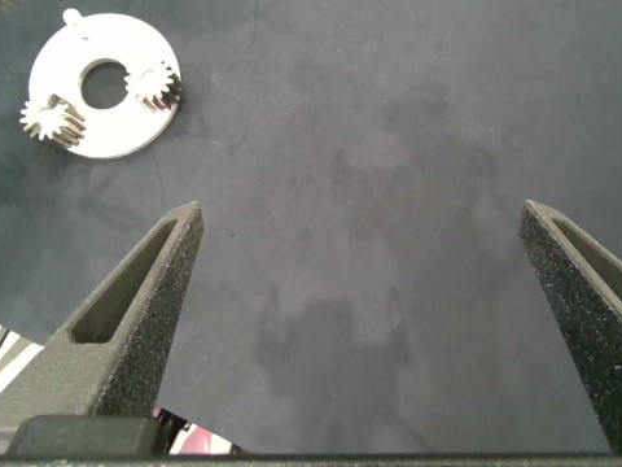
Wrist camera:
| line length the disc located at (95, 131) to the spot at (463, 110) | 34 centimeters |
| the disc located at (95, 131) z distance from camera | 39 centimeters |
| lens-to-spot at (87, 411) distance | 7 centimeters |
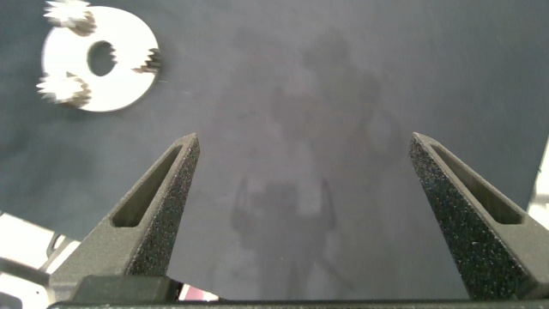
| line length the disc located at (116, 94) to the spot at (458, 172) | 39 centimeters |
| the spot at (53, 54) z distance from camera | 36 centimeters |
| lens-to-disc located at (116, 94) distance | 36 centimeters |
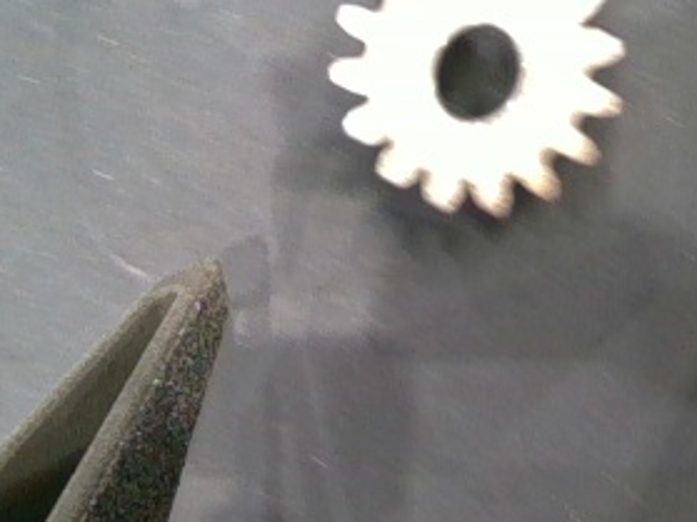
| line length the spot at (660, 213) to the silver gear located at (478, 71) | 4 centimeters |
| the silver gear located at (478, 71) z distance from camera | 15 centimeters |
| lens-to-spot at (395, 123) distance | 13 centimeters |
